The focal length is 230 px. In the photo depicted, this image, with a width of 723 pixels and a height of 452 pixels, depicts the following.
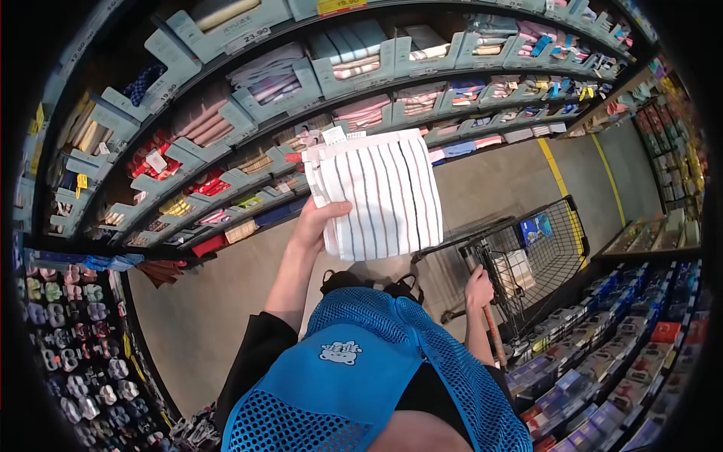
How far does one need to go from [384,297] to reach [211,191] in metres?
0.759

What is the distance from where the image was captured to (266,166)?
30.45 inches

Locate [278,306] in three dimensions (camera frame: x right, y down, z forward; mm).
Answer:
(-151, 125, 367)

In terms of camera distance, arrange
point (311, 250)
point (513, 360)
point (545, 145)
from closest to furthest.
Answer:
1. point (311, 250)
2. point (513, 360)
3. point (545, 145)

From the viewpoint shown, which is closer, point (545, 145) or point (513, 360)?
point (513, 360)

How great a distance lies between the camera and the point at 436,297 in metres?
1.432

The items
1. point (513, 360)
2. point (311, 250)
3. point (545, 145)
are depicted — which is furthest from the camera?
point (545, 145)

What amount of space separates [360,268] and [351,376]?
1238mm

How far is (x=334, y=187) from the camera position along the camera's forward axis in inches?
12.05

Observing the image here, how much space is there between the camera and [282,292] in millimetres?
365

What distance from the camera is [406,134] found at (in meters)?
0.307

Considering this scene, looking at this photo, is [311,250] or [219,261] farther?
[219,261]

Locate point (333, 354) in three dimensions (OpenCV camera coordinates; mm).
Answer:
(-40, 147, 254)

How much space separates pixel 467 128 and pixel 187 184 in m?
1.293

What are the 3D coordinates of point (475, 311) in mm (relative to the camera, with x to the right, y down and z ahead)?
(288, 203, 539)

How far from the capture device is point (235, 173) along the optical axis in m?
0.727

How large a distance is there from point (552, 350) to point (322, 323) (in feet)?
4.469

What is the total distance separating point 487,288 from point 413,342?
361 millimetres

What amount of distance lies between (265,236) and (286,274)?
4.744 feet

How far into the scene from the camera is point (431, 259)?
148.8 cm

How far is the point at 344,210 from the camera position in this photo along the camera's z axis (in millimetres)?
322

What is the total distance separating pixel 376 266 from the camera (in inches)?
59.15
